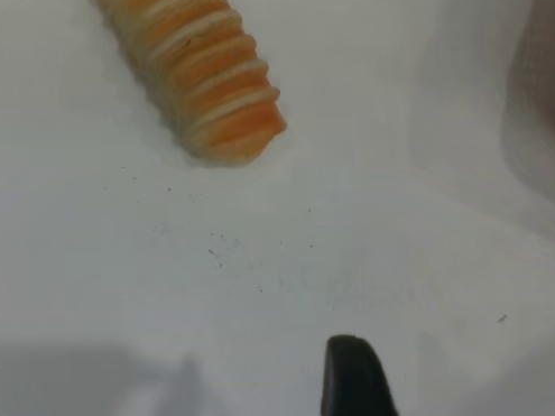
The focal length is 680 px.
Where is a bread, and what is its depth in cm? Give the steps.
Pixel: (187, 44)
Edges: (139, 75), (240, 17)
Size in the image = √((240 - 139)² + (75 - 17)²) = 116 px
True size ≈ 5.7 cm
Depth = focal length × true size / size in the image = 680 × 5.7 / 116 = 33.4 cm
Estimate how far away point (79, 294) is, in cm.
32.2
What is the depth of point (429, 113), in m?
0.386
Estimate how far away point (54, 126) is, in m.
0.340
